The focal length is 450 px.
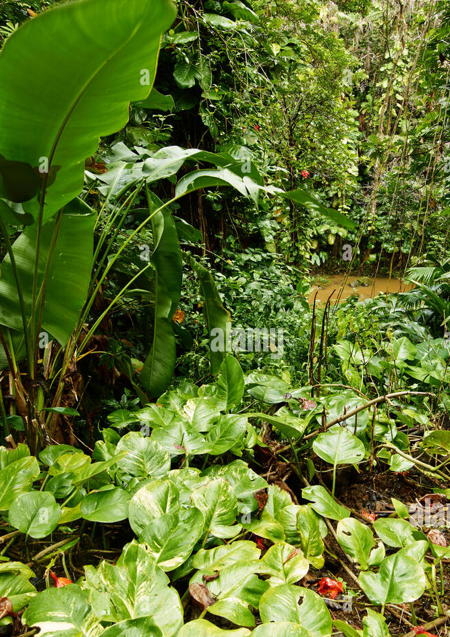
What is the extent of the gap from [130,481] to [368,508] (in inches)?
25.4

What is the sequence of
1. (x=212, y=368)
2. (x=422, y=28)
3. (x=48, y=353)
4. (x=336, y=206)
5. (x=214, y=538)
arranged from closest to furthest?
1. (x=214, y=538)
2. (x=48, y=353)
3. (x=212, y=368)
4. (x=422, y=28)
5. (x=336, y=206)

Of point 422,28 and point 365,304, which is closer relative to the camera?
point 365,304

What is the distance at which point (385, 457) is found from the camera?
1.22 meters

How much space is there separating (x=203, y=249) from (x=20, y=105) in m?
1.93

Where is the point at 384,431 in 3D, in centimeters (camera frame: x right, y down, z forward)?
(48, 34, 130)

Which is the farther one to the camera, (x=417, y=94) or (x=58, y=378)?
(x=417, y=94)

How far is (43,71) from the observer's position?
29.6 inches

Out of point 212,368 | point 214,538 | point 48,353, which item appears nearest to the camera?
point 214,538

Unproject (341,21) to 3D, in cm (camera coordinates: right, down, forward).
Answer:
(163, -404, 668)

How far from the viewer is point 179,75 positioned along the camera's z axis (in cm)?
266

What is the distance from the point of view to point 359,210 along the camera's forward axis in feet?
23.3

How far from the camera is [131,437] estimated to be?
1.02 meters

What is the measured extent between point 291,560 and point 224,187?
2.38 meters

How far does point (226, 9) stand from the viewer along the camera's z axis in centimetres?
298

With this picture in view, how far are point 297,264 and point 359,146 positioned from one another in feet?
12.2

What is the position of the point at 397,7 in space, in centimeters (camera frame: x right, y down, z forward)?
(169, -298, 469)

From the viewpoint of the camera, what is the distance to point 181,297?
2081mm

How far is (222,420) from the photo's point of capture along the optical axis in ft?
3.57

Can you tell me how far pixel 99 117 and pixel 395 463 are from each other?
105 centimetres

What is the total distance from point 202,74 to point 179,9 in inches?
16.3

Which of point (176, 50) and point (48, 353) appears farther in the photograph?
point (176, 50)

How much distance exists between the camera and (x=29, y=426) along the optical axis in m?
1.09
